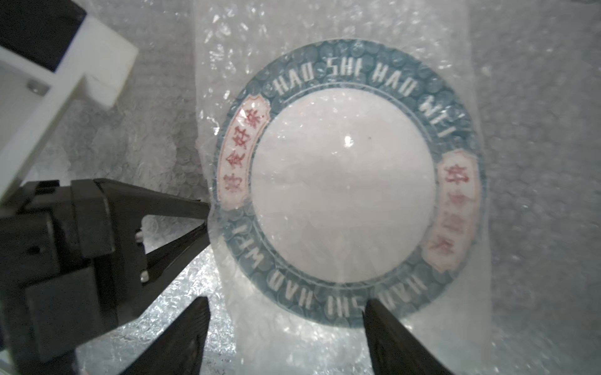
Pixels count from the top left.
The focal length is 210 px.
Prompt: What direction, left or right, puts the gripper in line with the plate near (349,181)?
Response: Right, that's it.

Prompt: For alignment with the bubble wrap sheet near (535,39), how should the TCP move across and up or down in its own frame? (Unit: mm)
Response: Move the gripper 174 mm to the right and 109 mm up.

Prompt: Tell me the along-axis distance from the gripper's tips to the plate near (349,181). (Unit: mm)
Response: 76 mm more.

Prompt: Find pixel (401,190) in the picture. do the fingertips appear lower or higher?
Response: The fingertips are lower in the picture.

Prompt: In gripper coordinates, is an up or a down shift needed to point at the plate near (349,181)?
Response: For pointing at the plate near (349,181), the required vertical shift in the gripper's frame is up.

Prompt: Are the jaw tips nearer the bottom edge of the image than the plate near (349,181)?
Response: Yes.

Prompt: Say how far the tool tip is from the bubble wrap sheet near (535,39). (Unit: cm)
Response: Approximately 23.8 cm.

